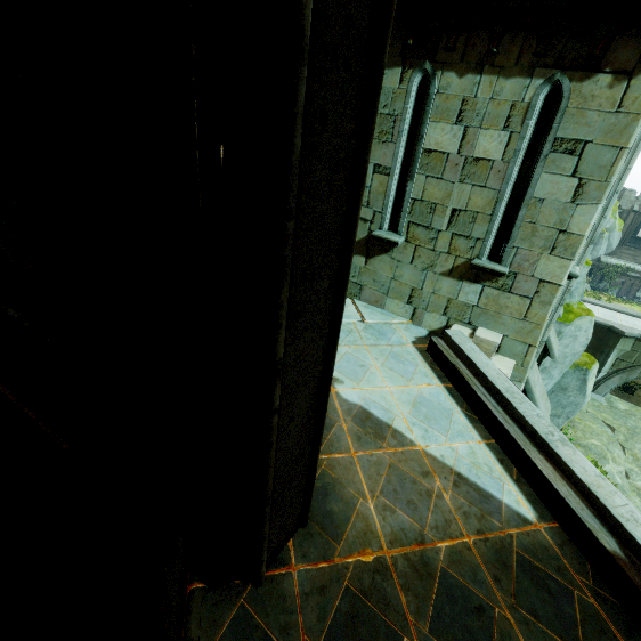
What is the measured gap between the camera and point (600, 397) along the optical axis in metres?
22.9

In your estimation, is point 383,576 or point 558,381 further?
point 558,381

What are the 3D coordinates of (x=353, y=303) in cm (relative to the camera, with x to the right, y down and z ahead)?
(59, -29, 642)

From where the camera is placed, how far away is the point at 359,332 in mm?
5591

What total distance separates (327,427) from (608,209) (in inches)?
213

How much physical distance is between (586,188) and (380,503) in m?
4.25

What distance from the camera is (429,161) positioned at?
510 centimetres

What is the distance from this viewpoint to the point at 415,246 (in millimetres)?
5635

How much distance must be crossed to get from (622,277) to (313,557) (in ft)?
184

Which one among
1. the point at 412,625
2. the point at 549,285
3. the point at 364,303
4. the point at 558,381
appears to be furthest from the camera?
the point at 558,381

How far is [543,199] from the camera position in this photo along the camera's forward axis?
14.7 feet

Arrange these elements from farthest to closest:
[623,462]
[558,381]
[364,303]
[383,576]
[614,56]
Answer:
[623,462], [558,381], [364,303], [614,56], [383,576]

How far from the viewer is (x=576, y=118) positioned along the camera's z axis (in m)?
4.06

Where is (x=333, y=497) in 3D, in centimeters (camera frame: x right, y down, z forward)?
(12, 151, 309)

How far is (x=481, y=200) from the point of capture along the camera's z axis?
4893 millimetres

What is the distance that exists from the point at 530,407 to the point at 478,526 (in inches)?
60.2

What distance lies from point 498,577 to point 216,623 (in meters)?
2.02

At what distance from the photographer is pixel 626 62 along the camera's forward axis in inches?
146

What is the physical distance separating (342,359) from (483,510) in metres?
2.38

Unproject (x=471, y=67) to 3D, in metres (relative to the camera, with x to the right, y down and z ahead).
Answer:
(1.87, -3.11, 4.46)

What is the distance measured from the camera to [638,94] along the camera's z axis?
12.2 feet

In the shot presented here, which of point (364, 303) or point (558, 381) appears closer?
point (364, 303)

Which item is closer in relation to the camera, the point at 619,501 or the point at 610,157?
the point at 619,501
